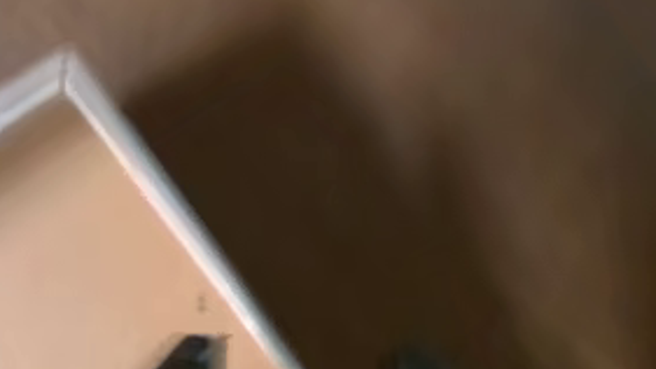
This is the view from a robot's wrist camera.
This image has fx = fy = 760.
[request] Estimate depth: the spot at <36, 71>. I need it in mm. Roughly is fine.
[reply] 241mm
[request] Estimate depth: the spot at <594, 103>. I need it in mm. Roughly is fine.
[reply] 283mm
[request] Estimate depth: the spot at <498, 309>. I need it in mm. Roughly is fine.
[reply] 276mm
[request] Estimate depth: the spot at <43, 47>. I need it in mm. Roughly is fine.
[reply] 241mm
[request] Estimate depth: the spot at <152, 38>. I need it in mm. Roughly is fine.
[reply] 248mm
